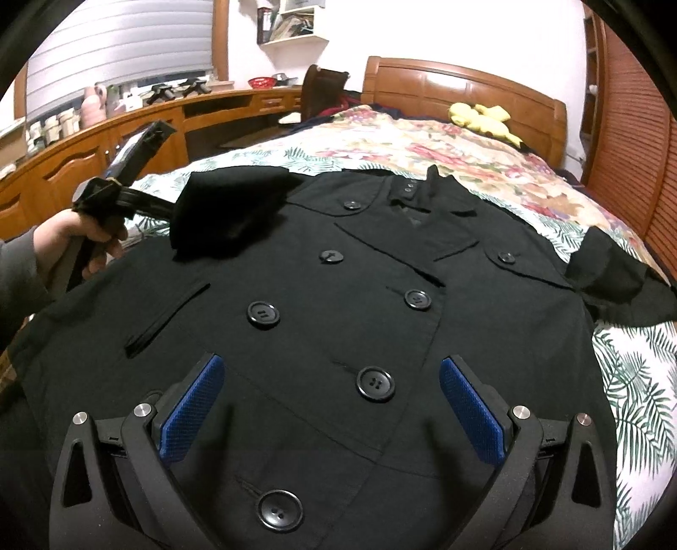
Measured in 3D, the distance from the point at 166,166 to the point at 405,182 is 1.10 m.
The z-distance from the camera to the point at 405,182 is 0.42 m.
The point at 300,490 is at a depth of 0.09 m.
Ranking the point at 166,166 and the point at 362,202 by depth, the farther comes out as the point at 166,166.
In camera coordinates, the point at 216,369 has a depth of 0.10 m.
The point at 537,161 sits 1.01 m from the camera.
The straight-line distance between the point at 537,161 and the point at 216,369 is 1.69 m.
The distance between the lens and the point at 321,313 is 0.19 m.
